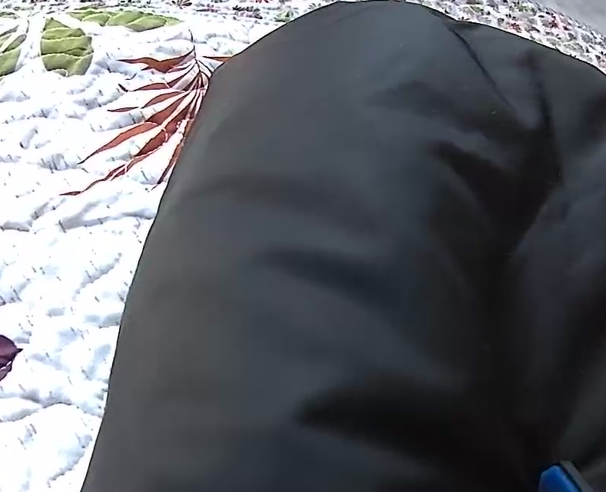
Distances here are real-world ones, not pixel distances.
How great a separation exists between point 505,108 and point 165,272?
0.11m

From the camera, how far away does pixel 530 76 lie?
14.3cm

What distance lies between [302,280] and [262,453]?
3.7 cm

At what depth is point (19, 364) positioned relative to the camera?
5.41 inches

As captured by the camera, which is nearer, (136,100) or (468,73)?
(468,73)

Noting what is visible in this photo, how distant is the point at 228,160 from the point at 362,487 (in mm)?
85

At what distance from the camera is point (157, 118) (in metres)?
0.21

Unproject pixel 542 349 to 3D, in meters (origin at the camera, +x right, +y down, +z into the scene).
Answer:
(0.065, 0.026, 0.116)

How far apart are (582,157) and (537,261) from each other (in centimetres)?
4.3

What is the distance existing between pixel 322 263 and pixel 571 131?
0.10 meters

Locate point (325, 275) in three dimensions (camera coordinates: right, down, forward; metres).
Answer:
(0.005, 0.006, 0.101)

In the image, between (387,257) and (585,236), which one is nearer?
(387,257)

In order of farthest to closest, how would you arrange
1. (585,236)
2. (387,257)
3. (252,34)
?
(252,34) > (585,236) > (387,257)

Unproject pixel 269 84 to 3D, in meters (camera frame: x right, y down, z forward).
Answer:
(-0.010, -0.049, 0.137)

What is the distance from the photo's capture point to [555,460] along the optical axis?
0.11 meters

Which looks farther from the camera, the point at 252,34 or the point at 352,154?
the point at 252,34

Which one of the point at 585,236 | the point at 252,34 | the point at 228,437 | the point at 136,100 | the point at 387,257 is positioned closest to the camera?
the point at 228,437

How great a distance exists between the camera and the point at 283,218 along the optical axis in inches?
4.25

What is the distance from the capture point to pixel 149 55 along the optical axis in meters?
0.24

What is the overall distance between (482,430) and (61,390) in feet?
0.42

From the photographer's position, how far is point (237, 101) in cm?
13.7

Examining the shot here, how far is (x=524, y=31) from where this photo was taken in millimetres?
370

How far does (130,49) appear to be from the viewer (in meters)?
0.24
